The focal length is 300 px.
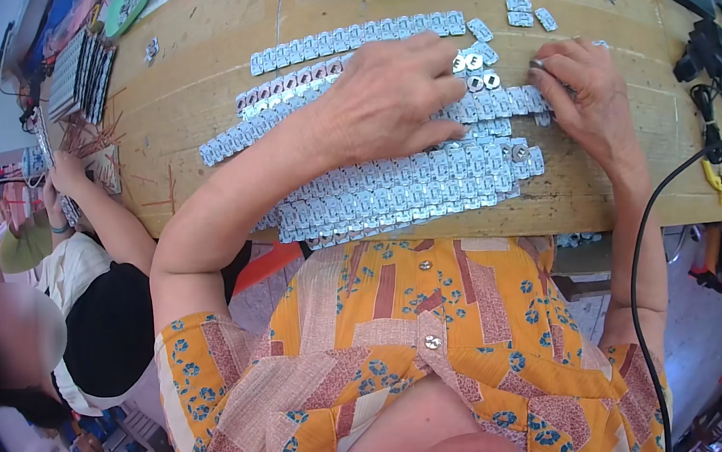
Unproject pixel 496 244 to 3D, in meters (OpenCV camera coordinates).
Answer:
(0.141, 0.020, 0.287)

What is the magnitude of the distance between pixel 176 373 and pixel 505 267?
0.314m

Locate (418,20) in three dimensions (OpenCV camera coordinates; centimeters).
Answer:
(5.5, -21.7, 25.4)

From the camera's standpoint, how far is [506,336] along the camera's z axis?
192 millimetres

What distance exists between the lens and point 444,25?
0.813ft

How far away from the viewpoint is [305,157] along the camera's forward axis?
8.43 inches

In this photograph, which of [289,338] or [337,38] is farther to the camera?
[337,38]

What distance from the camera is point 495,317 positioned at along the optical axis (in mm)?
208

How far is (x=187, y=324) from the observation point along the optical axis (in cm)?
22.1

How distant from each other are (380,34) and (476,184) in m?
0.190

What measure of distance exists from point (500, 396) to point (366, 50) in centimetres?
25.0

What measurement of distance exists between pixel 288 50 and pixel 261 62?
37 mm

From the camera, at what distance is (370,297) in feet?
0.840

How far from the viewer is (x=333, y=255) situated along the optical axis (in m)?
0.336

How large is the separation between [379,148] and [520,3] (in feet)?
0.795

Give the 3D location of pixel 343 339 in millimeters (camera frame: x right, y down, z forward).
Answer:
(-16, 91, 225)

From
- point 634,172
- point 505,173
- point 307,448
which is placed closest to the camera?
point 307,448

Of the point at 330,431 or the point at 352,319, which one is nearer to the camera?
the point at 330,431

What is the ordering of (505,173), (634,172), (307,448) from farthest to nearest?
(505,173) > (634,172) > (307,448)

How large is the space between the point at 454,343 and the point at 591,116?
0.215 m

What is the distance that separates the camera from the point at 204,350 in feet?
0.695

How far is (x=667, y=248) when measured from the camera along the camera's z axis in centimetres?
81.7
